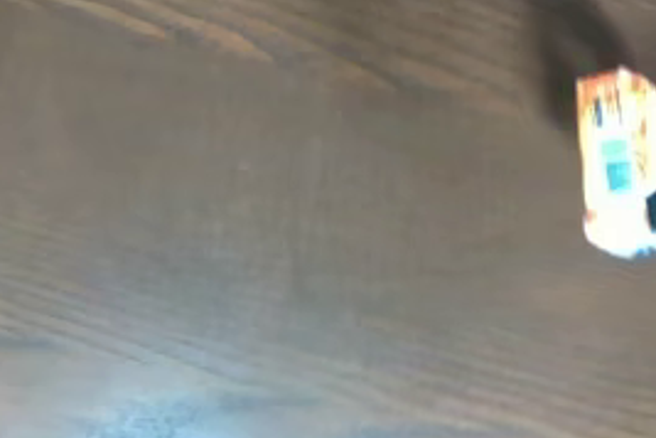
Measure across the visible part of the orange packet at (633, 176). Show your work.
Actual size ≈ 8.5 cm
Endpoints: (626, 69), (639, 253)
Apparent size = √((639 − 626)² + (253 − 69)²) = 184 px
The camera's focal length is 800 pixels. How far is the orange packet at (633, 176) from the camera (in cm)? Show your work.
Depth = focal length × actual size / apparent size = 800 × 8.5 / 184 = 37.0 cm
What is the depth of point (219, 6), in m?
0.470
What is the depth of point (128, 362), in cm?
43.6
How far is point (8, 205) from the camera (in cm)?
44.1
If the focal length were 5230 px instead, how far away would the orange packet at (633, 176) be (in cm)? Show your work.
Depth = focal length × actual size / apparent size = 5230 × 8.5 / 184 = 241.6 cm
